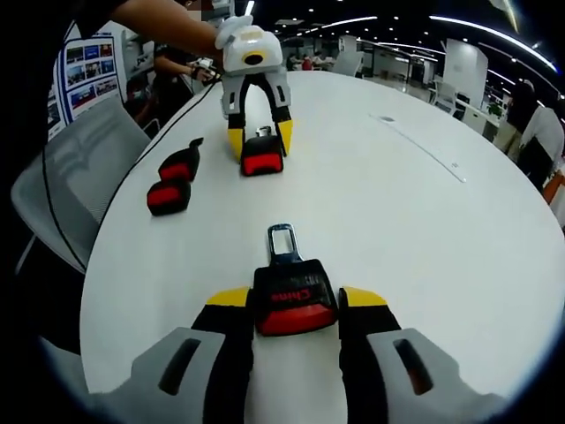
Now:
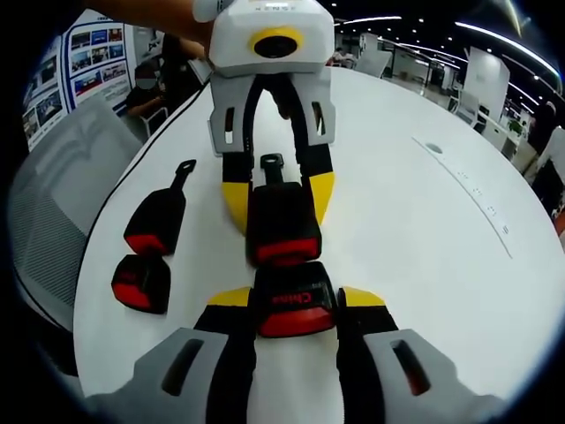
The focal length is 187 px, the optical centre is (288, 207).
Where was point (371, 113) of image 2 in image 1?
[336, 102]
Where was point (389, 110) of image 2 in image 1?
[354, 99]
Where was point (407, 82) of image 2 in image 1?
[388, 80]
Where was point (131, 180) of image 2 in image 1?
[148, 157]
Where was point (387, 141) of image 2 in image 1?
[345, 118]
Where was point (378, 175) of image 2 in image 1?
[332, 134]
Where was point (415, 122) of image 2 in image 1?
[376, 106]
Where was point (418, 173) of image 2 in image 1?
[367, 133]
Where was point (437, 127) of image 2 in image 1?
[398, 109]
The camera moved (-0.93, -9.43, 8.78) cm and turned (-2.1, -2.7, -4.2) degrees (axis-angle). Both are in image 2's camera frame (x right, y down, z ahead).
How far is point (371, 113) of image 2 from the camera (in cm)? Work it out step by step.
In image 1: (336, 102)
Lens distortion: too large to triangulate
Estimated depth ≈ 38.7 cm
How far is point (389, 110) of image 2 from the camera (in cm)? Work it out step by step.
In image 1: (354, 99)
Lens distortion: too large to triangulate
Estimated depth ≈ 41.9 cm
